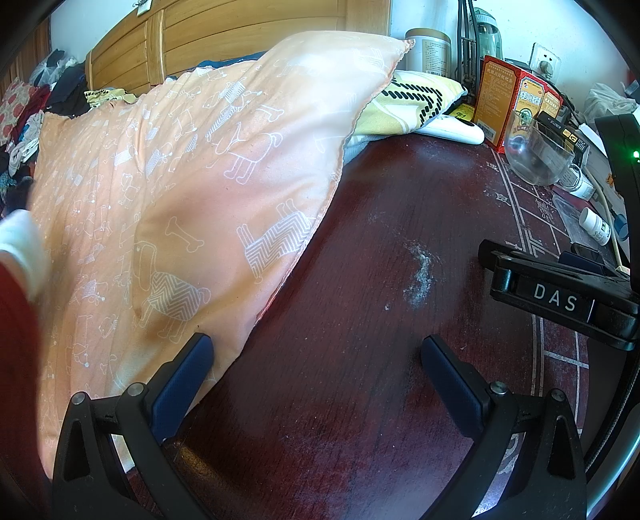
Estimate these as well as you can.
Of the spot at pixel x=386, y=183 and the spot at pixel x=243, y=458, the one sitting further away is the spot at pixel x=386, y=183.
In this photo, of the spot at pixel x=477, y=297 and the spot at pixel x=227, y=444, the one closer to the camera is the spot at pixel x=227, y=444.
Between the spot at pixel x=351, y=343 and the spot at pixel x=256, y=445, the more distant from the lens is the spot at pixel x=351, y=343.
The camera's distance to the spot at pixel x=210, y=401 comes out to 0.08 m.
